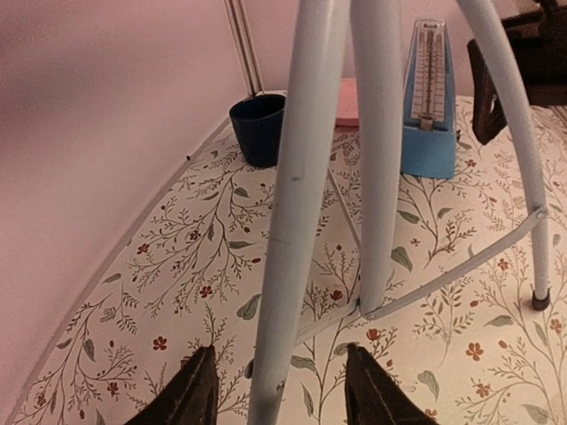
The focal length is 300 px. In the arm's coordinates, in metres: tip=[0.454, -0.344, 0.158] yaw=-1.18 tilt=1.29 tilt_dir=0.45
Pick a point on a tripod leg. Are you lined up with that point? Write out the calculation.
Tripod leg: at (317, 55)
Spot straight below the gripper: (281, 361)
Gap right in the picture ≈ 0.025 m
Gap up in the picture ≈ 0.036 m
Picture right, in the arm's axes = (cos(yaw), sin(yaw)) = (cos(-1.18), sin(-1.18)) = (0.381, -0.925)
Picture up, in the arm's axes = (-sin(yaw), cos(yaw)) = (0.925, 0.381)
Move = gap right * picture right + gap up * picture up = 0.025 * (0.381, -0.925) + 0.036 * (0.925, 0.381) = (0.043, -0.009) m
New position = tip + move = (0.454, -0.344) + (0.043, -0.009) = (0.497, -0.353) m
Length of the move = sqrt(0.043^2 + (-0.009)^2) = 0.044 m
Lined up (within 0.02 m)? 0.044 >= 0.02, so no
